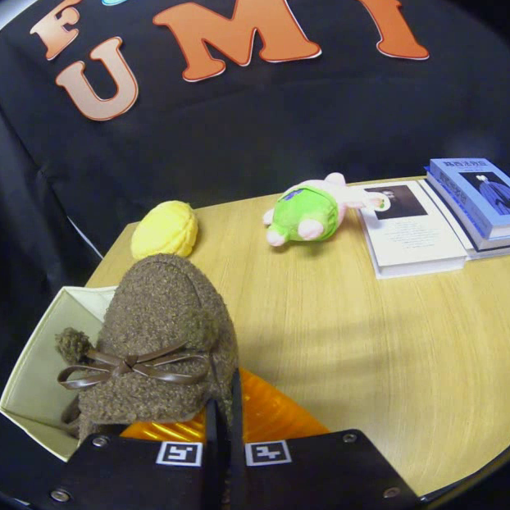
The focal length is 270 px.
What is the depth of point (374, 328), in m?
0.334
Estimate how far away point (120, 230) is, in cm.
106.3
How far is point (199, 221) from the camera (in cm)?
72.6
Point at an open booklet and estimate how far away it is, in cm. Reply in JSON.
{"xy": [416, 235], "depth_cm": 38.0}
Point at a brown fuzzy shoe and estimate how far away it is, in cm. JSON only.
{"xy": [161, 331], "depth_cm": 13.0}
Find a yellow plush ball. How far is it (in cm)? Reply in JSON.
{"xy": [165, 230], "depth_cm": 57.1}
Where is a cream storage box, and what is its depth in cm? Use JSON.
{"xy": [41, 364], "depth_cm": 29.1}
